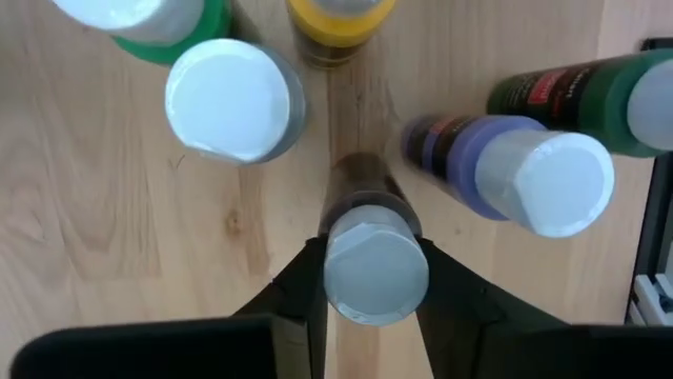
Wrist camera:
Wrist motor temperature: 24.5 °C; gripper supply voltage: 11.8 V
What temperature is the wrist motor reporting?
The wrist motor is reporting 24.5 °C.

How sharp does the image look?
It looks a little soft, with fine details such as the label text hard to read.

Which is farther away in this picture, the point at 210,310 or the point at 452,195?
the point at 210,310

Need to know the nearer one: the point at 416,99 or the point at 351,354.
the point at 416,99

In this photo, does the purple bottle at 505,163 lie less than 6 inches from the point the shot was taken from? Return a boolean.
true

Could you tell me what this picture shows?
Seen from above, a black gripper is around a dark bottle with a pale cap, with several other colorful capped bottles nearby on a light wooden surface.

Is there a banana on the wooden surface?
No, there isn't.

